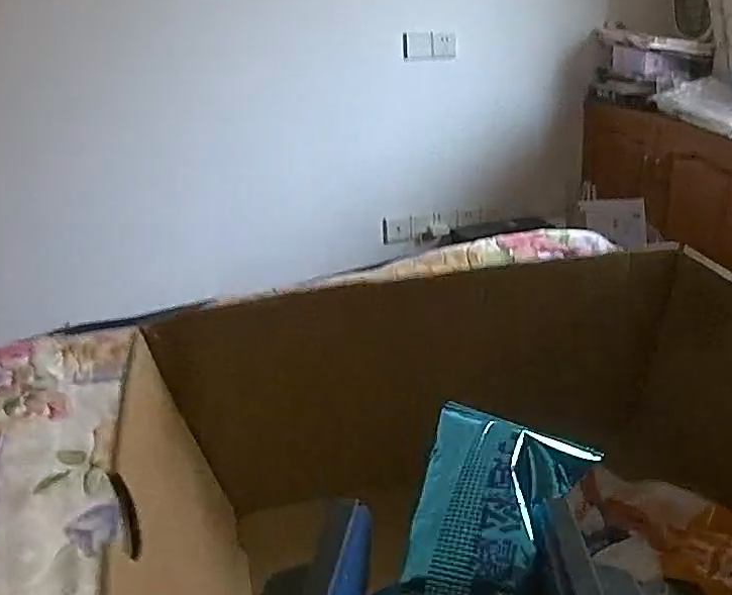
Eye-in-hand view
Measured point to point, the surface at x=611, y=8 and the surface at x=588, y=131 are 48 centimetres apart.
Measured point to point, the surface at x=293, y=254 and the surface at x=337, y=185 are 26 centimetres apart.
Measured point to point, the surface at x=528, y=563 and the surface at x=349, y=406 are 22 centimetres apart.
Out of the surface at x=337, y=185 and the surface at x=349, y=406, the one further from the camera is the surface at x=337, y=185.
